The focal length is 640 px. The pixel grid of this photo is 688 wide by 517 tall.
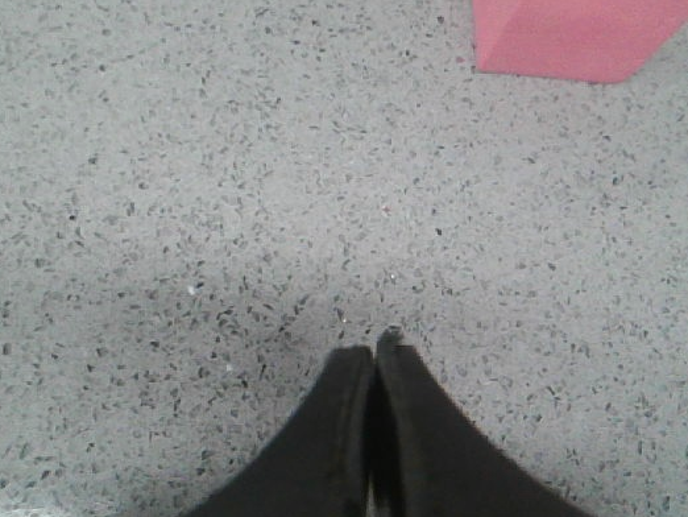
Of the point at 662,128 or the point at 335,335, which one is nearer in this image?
the point at 335,335

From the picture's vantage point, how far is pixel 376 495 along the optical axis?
0.352 ft

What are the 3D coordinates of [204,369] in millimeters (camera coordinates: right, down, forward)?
(-41, 33, 196)

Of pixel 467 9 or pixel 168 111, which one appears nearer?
pixel 168 111

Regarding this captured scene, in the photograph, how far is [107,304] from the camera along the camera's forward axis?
0.20m

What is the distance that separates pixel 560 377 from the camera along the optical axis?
212 millimetres

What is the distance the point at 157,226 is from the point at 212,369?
0.05m

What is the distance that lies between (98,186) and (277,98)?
0.07 metres

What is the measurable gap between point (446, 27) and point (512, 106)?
0.04 m

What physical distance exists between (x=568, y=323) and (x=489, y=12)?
114 mm

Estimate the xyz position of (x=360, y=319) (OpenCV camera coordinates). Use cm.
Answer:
(0.5, 2.0, 20.7)

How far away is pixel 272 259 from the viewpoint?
20.8 centimetres

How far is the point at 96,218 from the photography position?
0.20 metres

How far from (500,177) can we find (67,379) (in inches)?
6.04

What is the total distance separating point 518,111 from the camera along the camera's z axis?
0.24 m

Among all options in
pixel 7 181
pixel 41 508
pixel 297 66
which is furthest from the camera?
pixel 297 66

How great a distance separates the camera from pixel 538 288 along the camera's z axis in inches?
8.64

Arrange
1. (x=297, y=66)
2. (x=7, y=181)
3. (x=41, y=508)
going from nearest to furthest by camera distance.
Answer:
(x=41, y=508) < (x=7, y=181) < (x=297, y=66)

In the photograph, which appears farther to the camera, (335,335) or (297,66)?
(297,66)

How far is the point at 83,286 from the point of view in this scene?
0.20m

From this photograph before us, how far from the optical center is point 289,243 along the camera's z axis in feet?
0.69

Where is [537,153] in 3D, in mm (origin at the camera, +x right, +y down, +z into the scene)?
(71, -38, 234)
